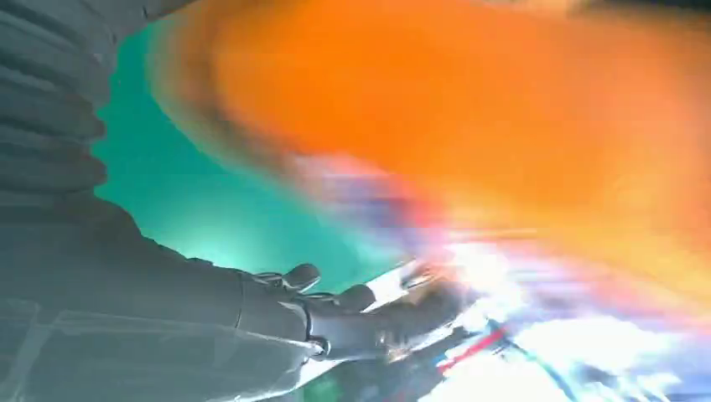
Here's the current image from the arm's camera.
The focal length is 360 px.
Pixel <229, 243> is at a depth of 0.45 meters.
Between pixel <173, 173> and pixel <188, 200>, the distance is 0.04 meters.
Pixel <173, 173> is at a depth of 0.34 meters.
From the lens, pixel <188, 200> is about 0.37 meters away.
